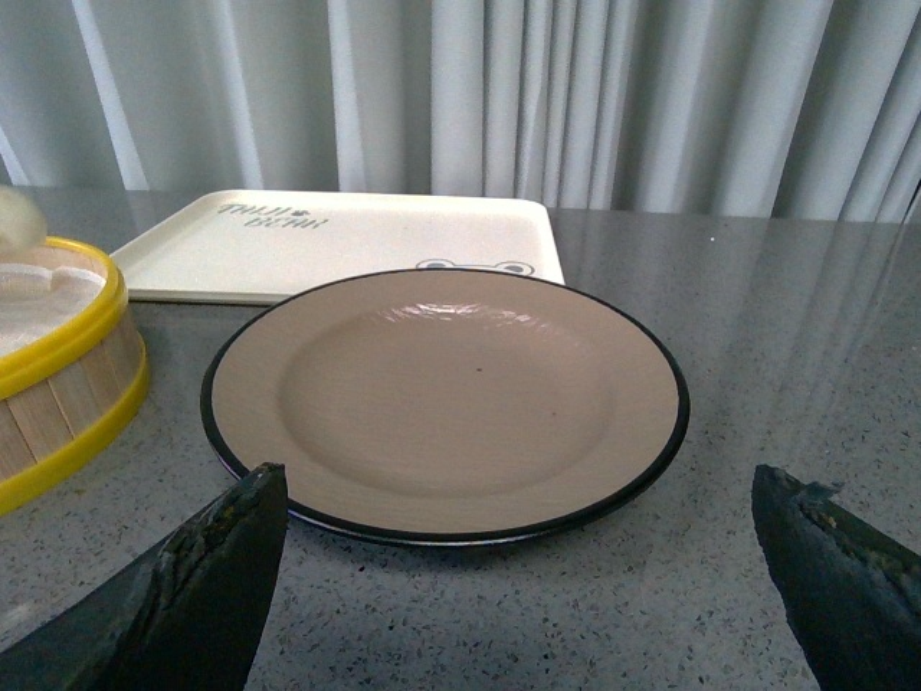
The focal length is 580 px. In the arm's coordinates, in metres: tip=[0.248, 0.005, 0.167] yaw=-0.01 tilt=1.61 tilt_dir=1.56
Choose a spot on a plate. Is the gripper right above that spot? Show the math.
Plate: pixel (436, 406)
Where the gripper would land: below the picture
Gap right in the picture ≈ -0.022 m
Gap up in the picture ≈ 0.175 m
Picture right, in the arm's axes = (cos(yaw), sin(yaw)) = (cos(-0.01), sin(-0.01)) = (1.000, -0.010)
Picture up, in the arm's axes = (-sin(yaw), cos(yaw)) = (0.010, 1.000)
Move = gap right · picture right + gap up · picture up = -0.022 · (1.000, -0.010) + 0.175 · (0.010, 1.000) = (-0.020, 0.175) m
Goal = tip + move = (0.248, 0.005) + (-0.020, 0.175) = (0.228, 0.180) m
Length of the move = √((-0.020)² + 0.175²) = 0.176 m
Lined up (within 0.02 m)? 0.176 ≥ 0.02, so no
